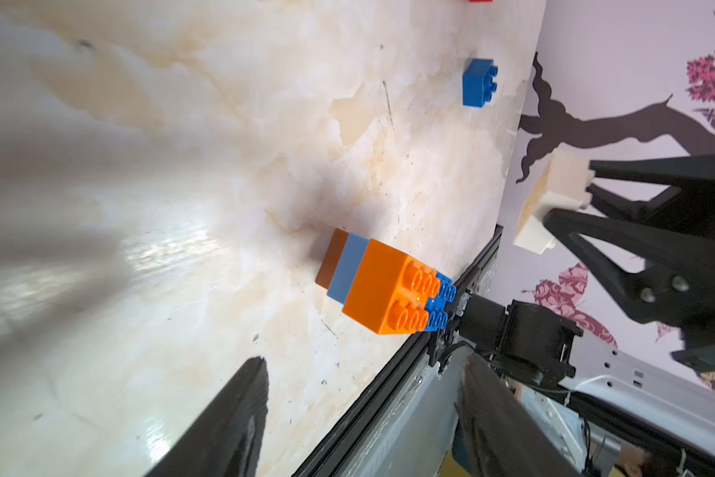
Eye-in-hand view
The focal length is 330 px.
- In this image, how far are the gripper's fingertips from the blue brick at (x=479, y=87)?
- ~27.1 centimeters
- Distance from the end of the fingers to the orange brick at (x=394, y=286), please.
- ~3.9 centimeters
